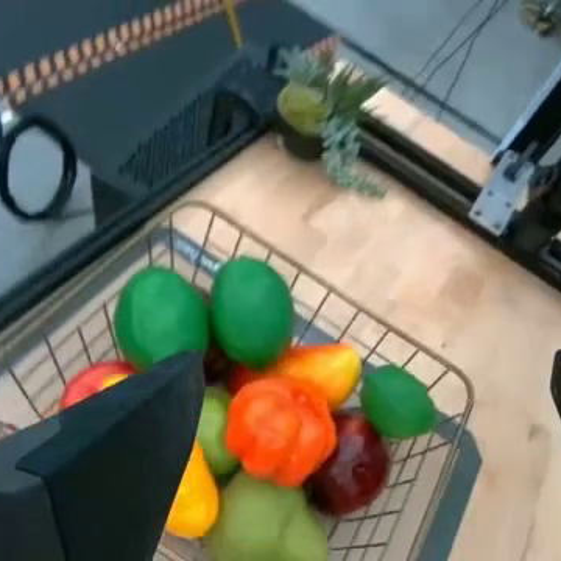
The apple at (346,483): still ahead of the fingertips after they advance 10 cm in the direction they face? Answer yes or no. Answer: yes
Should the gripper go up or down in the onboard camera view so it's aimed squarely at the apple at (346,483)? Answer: Should be down.
